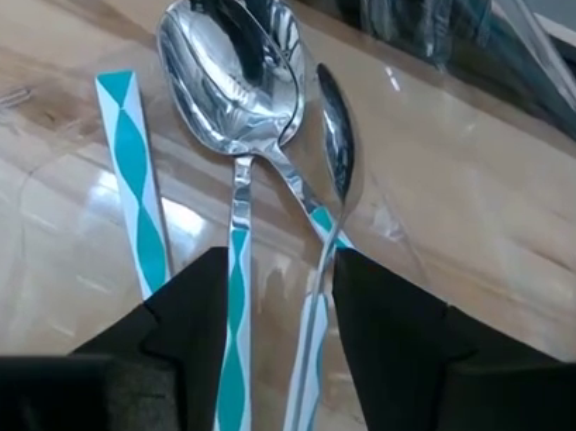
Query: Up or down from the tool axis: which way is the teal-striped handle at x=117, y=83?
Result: The gripper should go up.
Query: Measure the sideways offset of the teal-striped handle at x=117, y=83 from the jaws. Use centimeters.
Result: Should be 5.3 centimeters left.
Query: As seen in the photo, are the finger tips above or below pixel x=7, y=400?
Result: In the photo, the finger tips are above pixel x=7, y=400.
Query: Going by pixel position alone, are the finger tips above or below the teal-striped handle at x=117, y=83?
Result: In the photo, the finger tips are below the teal-striped handle at x=117, y=83.
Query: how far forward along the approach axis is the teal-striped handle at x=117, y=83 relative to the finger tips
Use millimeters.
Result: Around 65 millimeters to go.
